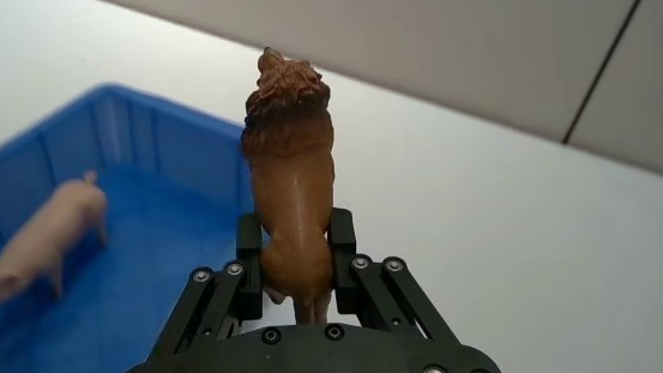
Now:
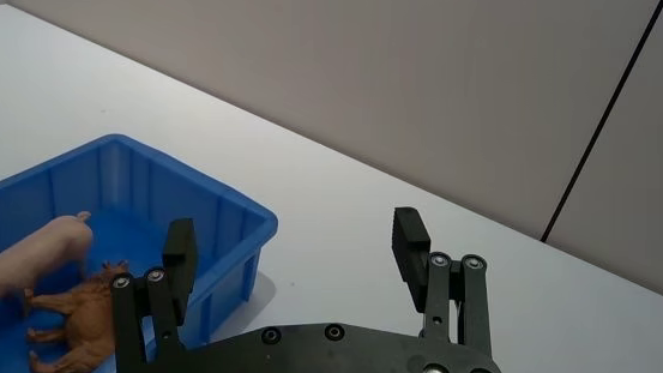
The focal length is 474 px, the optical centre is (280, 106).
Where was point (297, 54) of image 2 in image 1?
out of view
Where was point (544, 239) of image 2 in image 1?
[566, 140]
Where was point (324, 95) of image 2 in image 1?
[320, 15]
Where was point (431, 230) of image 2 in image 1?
[451, 145]
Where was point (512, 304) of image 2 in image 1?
[545, 209]
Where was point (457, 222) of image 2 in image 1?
[475, 133]
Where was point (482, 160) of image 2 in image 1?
[497, 66]
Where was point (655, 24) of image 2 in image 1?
out of view
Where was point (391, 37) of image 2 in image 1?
out of view
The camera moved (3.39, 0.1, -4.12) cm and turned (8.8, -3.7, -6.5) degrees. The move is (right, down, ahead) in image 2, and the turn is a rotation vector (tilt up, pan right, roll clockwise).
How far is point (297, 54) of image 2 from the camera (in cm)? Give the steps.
Match in image 1: out of view, so can't triangulate
Depth ≈ 58.7 cm
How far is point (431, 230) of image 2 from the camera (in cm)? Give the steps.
Match in image 1: (451, 145)
Lens distortion: small
Corrected for the turn = (451, 145) rotated by (-8.8, 3.7, 6.5) degrees = (482, 244)
Parallax in x = 482 − 431 = 51 px
Pixels from centre = 482 − 280 = 202 px
Depth = (focal length × move right − pixels from centre × move ahead) ÷ parallax = (474 × 3.39 − 202 × (-4.12)) ÷ 51 = (1606.86 − (-832.24)) ÷ 51 = 2439.1 ÷ 51 = 47.8 cm
